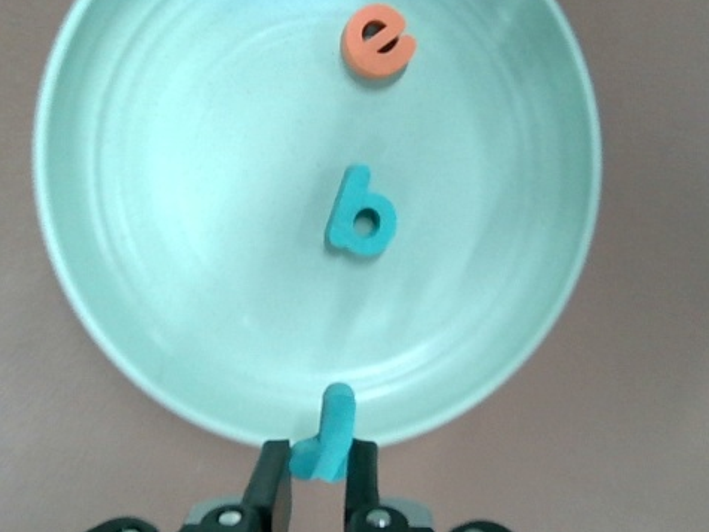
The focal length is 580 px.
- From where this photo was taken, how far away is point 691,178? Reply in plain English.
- The distance from the camera to point 691,178 is 26.2 cm.
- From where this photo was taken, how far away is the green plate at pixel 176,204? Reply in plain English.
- The distance from the camera to the green plate at pixel 176,204 is 20.7 cm.
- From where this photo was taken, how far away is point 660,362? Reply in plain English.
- The distance from the camera to point 660,362 is 27.3 cm.
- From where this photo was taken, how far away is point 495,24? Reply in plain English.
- The distance from the camera to point 495,24 is 21.7 cm.
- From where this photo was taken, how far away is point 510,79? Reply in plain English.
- The distance from the camera to point 510,79 is 22.4 cm.
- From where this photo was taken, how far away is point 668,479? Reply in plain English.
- The distance from the camera to point 668,479 is 28.5 cm.
